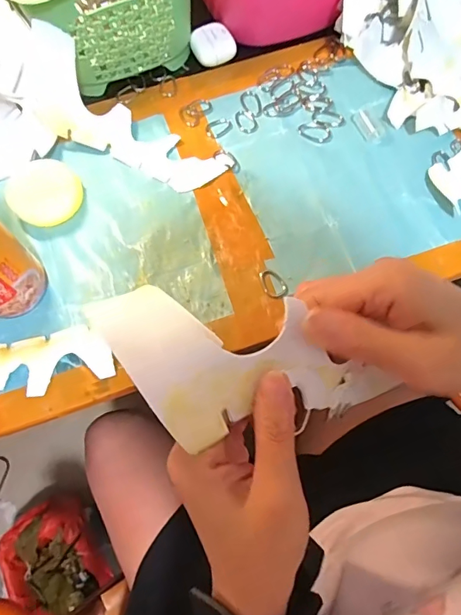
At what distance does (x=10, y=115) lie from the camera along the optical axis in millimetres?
462

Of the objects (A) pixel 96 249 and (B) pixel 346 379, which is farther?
(A) pixel 96 249

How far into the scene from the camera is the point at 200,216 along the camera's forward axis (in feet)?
1.404

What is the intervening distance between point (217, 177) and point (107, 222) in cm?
11.9

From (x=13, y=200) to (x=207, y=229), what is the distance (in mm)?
182

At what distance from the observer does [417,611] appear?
228mm

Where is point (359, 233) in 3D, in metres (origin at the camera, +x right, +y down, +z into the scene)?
(0.124, -0.070, 0.419)

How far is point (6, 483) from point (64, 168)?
943 mm

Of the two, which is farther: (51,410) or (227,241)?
(227,241)

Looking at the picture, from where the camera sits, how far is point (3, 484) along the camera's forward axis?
1.067 metres

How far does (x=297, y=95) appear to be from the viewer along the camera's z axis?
478 mm

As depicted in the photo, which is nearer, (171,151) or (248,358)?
(248,358)

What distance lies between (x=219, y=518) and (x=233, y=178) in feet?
1.080

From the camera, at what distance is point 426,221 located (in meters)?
0.424

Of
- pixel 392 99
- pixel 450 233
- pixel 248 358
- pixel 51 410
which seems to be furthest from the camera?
pixel 392 99

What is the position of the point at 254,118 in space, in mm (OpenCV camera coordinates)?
(25, -203, 469)

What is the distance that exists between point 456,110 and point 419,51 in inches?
2.84

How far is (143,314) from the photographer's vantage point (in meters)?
0.205

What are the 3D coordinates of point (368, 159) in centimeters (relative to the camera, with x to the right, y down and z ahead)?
(14.3, -15.4, 45.3)

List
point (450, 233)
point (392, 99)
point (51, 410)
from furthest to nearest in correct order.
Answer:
1. point (392, 99)
2. point (450, 233)
3. point (51, 410)

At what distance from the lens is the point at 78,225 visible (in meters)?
0.432

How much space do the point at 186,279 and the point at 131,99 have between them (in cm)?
22.3

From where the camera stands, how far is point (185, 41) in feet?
1.583
